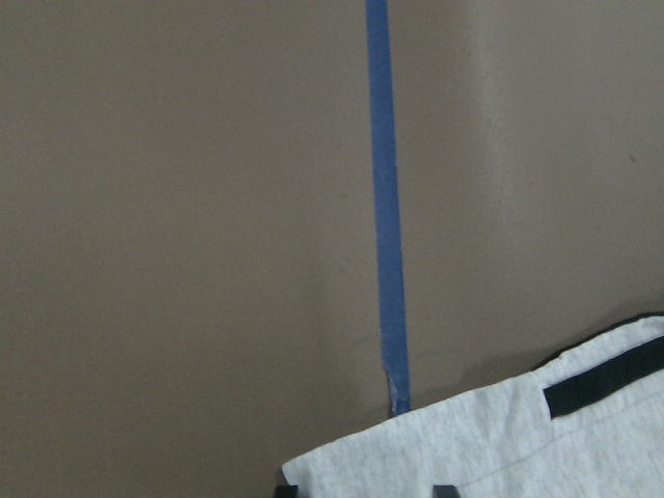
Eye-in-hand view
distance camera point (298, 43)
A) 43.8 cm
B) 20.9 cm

B) 20.9 cm

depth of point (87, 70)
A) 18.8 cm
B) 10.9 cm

A) 18.8 cm

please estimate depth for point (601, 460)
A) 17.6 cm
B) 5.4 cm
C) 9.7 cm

A) 17.6 cm

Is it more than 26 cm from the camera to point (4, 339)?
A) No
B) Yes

A) No

